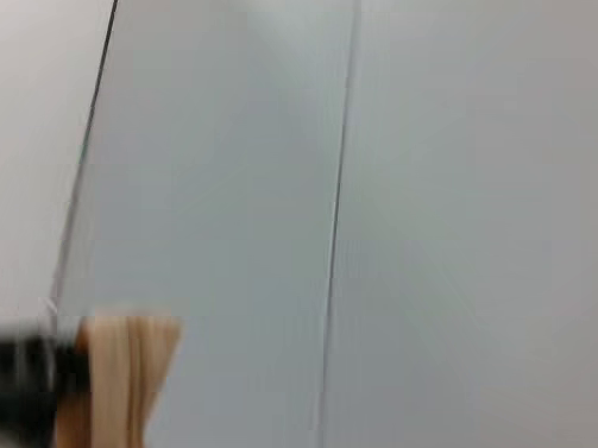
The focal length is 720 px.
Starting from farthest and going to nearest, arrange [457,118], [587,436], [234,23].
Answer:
[234,23], [457,118], [587,436]

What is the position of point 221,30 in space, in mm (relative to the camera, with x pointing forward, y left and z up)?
(786, 83, 210)

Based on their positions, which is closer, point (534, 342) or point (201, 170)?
point (534, 342)

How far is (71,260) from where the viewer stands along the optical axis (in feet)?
2.71

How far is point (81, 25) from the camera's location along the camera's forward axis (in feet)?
2.94

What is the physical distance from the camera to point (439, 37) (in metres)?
0.61

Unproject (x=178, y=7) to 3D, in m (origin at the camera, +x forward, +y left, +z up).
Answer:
(0.847, 0.139, 0.251)

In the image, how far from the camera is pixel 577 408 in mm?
450

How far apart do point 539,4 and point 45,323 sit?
0.62m

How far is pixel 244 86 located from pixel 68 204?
10.90 inches

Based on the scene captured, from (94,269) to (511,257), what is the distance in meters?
0.47

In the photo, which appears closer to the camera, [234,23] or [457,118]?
[457,118]

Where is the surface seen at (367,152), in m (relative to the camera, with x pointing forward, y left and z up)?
(0.617, -0.059, 0.062)

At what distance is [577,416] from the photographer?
44.9 cm

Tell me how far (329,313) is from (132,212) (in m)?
0.29

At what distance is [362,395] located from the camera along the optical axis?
55.0 cm

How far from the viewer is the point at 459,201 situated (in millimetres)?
548

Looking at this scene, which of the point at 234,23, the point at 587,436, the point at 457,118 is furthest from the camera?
the point at 234,23

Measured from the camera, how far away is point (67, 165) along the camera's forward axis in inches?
34.02

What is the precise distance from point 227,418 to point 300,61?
13.38 inches

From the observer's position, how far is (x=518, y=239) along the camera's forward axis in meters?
0.51

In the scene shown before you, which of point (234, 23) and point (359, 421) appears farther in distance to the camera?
point (234, 23)

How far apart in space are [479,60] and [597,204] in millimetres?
163
